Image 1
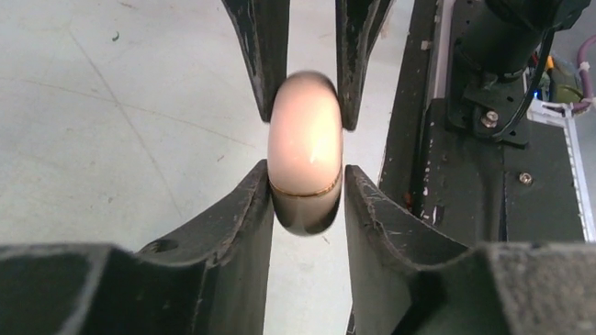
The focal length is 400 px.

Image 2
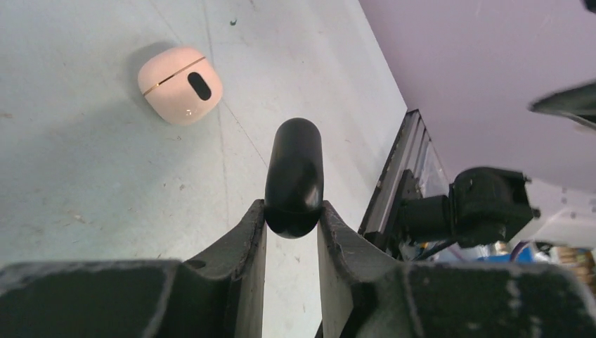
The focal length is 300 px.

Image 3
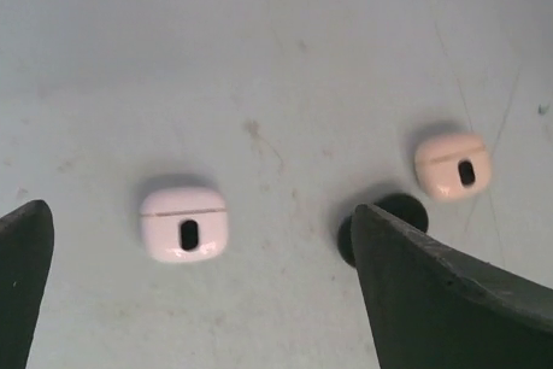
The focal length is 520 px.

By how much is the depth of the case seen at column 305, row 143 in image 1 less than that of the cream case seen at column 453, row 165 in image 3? 23.8 cm.
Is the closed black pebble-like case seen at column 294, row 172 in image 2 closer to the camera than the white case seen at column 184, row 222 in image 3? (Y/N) Y.
